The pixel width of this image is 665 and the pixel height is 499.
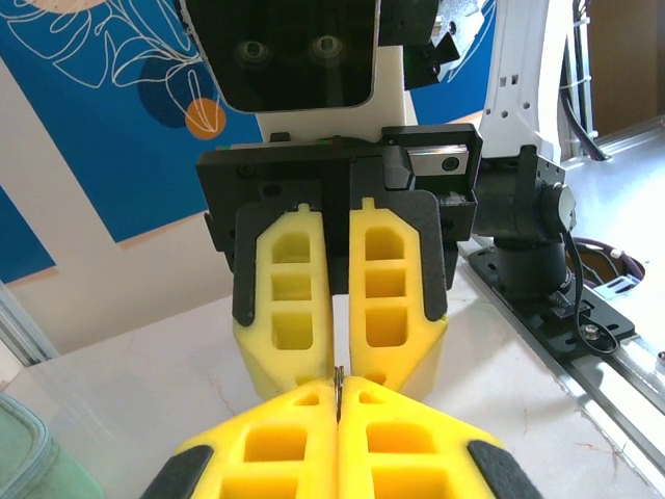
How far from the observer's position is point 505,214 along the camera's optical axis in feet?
1.15

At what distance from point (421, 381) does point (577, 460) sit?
0.23 m

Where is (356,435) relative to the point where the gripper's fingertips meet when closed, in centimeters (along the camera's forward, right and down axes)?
(-2.6, 0.2, -0.4)

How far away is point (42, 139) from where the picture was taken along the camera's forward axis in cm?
61.7

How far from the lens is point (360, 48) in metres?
0.10

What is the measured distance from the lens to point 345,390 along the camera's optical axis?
0.276 feet

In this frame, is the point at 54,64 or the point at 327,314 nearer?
the point at 327,314

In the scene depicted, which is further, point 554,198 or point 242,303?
point 554,198

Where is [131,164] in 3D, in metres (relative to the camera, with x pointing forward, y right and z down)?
(0.642, -0.319, -0.133)

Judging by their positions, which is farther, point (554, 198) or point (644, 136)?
point (644, 136)

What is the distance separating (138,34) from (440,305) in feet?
2.11

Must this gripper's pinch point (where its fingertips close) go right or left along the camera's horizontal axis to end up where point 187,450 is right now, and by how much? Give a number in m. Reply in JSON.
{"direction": "left", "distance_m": 0.025}

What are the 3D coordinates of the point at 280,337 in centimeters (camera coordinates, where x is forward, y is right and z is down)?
(11.1, -1.4, 2.4)

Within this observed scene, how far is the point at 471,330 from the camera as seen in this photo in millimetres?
403

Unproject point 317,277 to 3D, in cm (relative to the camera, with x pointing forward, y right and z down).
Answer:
(11.3, -0.4, 0.8)

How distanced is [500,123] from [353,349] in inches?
12.39

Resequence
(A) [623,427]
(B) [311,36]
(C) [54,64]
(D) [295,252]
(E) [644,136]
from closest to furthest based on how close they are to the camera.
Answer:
(B) [311,36], (D) [295,252], (A) [623,427], (C) [54,64], (E) [644,136]

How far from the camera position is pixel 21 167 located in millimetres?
629

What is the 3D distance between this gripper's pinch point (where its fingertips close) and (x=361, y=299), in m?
0.03

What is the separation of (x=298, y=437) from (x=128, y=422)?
0.47m

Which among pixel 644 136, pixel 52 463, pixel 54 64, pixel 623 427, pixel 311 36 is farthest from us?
pixel 644 136

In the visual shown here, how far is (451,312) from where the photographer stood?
0.44m

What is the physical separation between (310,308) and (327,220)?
4.6 cm

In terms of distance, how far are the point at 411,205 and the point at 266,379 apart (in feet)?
0.21

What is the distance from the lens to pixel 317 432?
69mm

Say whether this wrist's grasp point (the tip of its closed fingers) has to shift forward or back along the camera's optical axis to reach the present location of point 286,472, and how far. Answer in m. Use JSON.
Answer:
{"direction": "back", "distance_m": 0.034}

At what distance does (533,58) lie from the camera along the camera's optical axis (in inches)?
12.99
